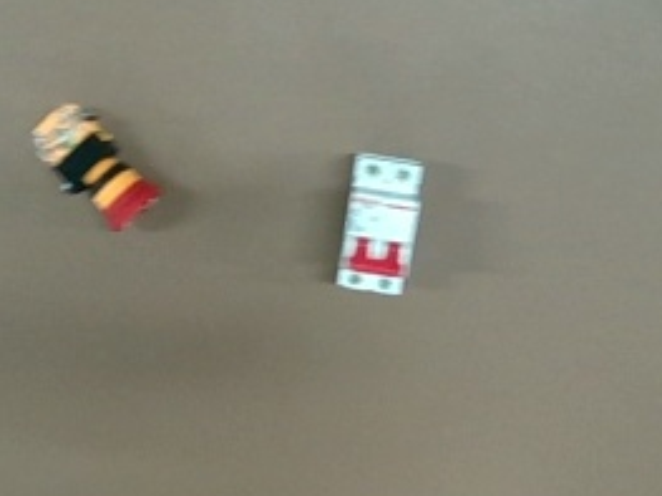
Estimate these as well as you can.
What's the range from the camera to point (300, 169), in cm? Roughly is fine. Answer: About 60 cm.
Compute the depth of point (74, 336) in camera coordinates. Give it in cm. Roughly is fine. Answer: About 62 cm.
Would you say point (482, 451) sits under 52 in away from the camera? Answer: yes
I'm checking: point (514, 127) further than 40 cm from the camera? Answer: yes
